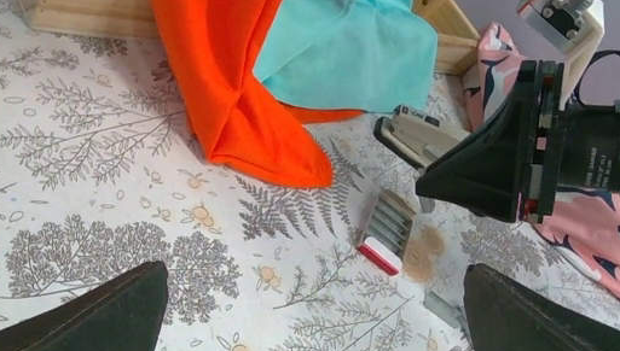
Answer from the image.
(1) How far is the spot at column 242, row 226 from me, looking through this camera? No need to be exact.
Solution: The camera is 36 cm from the spot at column 242, row 226.
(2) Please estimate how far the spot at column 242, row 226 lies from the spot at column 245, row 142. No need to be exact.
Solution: Around 6 cm, point to point.
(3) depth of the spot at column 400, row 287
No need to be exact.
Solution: It's roughly 41 cm from the lens.
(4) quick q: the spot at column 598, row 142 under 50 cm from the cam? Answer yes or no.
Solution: yes
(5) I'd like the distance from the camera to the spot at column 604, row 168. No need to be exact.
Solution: The depth is 32 cm.
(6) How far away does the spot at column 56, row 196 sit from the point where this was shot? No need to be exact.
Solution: 30 cm, roughly.
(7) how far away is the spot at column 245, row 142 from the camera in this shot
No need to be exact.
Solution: Approximately 38 cm.
